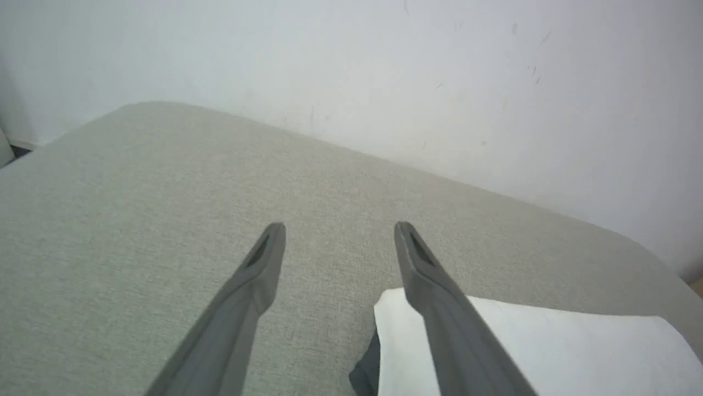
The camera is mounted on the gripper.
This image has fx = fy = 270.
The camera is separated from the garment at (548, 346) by 0.237 meters.
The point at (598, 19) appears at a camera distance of 0.452 meters.
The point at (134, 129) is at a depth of 0.354 meters.
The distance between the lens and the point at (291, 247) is 0.252 meters.
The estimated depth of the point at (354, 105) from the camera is 0.586 meters.
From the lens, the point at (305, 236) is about 0.267 meters away.
